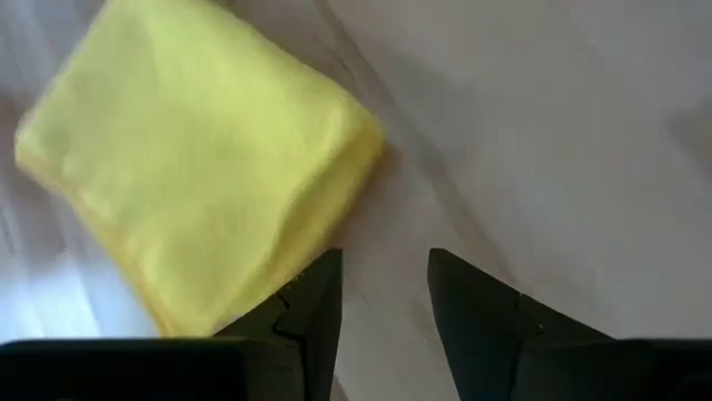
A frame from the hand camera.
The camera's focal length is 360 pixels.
The camera is separated from the point at (530, 320) by 6.4 cm.
The point at (374, 33) lies at roughly 18.9 cm from the camera.
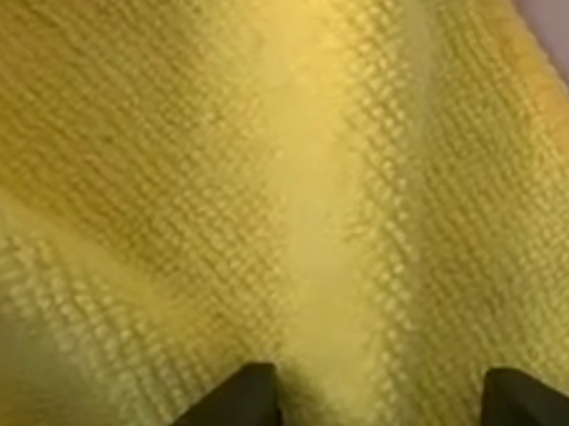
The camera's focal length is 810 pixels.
The camera is separated from the point at (124, 402) by 9.8 cm.
The point at (557, 156) lies at roughly 10.6 cm from the camera.
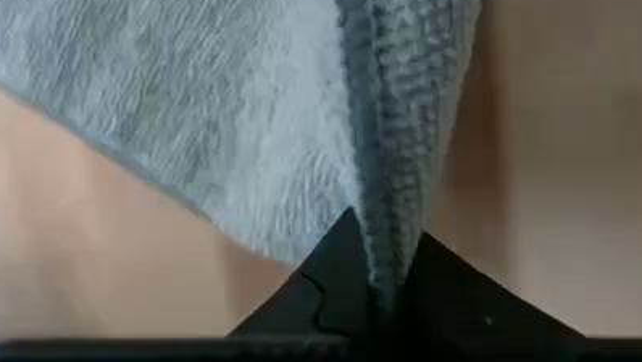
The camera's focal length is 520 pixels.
The camera is separated from the point at (199, 50) by 14.9 cm.
The point at (529, 275) lies at roughly 15.1 cm from the camera.
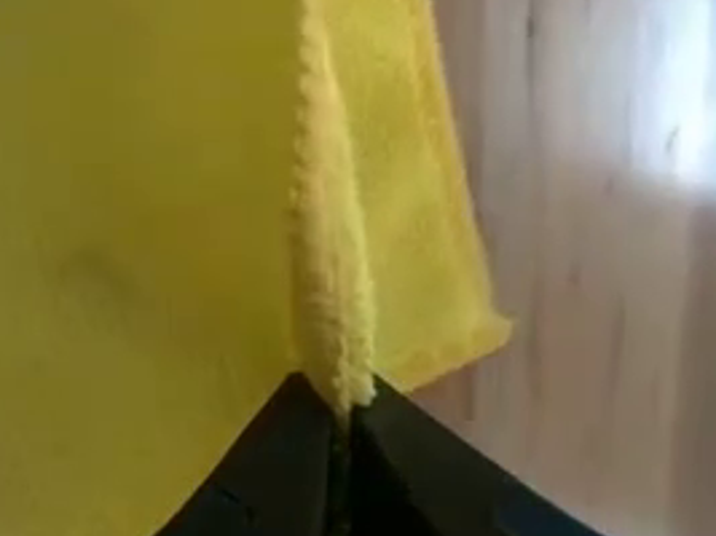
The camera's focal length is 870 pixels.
The camera is separated from the point at (639, 92) by 17.6 cm.
The point at (181, 20) lies at roughly 12.1 cm from the camera.
